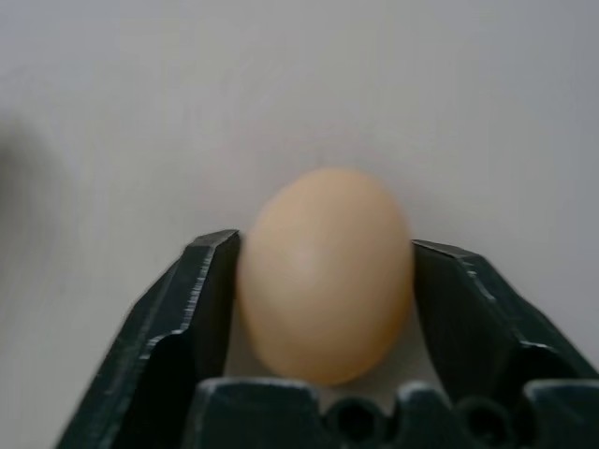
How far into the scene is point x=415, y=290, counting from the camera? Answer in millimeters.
It's 90 mm away.
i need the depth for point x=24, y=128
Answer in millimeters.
It's roughly 120 mm from the lens.
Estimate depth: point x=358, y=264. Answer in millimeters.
It's 80 mm away.
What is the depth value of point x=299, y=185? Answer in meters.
Looks like 0.094 m.
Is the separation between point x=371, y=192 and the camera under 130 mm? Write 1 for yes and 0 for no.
1
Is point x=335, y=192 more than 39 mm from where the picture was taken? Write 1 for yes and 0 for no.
1
